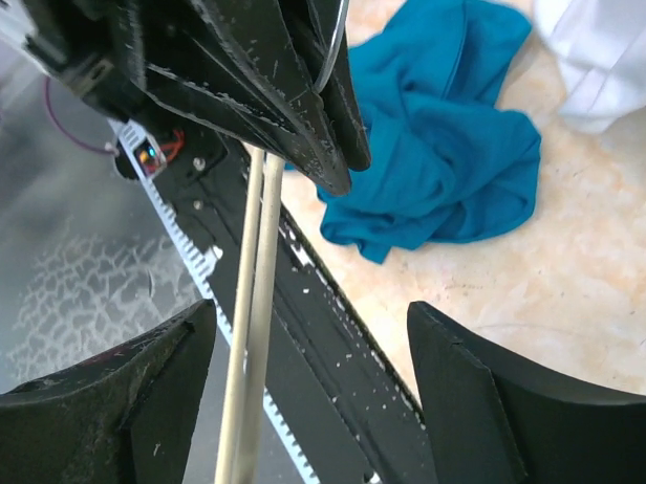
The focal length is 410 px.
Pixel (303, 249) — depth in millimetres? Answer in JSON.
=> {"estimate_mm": 437}
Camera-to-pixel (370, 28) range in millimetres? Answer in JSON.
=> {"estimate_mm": 453}
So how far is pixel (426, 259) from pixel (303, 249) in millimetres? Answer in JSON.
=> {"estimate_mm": 128}
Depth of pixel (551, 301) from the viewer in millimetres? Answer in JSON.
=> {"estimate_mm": 348}
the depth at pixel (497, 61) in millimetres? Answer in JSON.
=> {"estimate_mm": 374}
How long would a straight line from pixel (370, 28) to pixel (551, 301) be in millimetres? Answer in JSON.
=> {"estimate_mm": 337}
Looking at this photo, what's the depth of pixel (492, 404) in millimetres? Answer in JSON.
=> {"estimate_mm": 72}
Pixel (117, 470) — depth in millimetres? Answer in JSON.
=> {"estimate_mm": 69}
